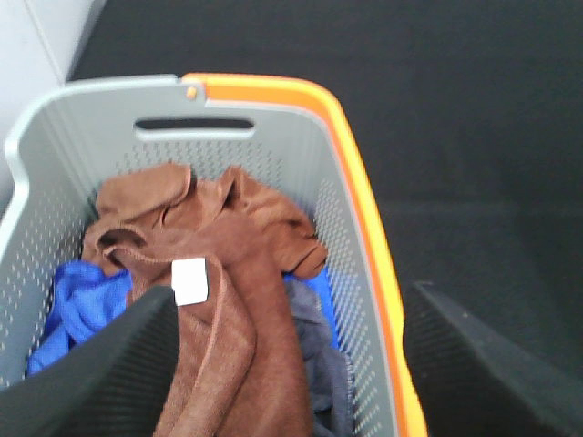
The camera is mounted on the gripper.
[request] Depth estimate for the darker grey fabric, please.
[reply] Its depth is about 35 centimeters.
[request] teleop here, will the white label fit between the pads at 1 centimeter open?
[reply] No.
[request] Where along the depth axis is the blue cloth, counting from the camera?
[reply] The depth is 37 centimeters.
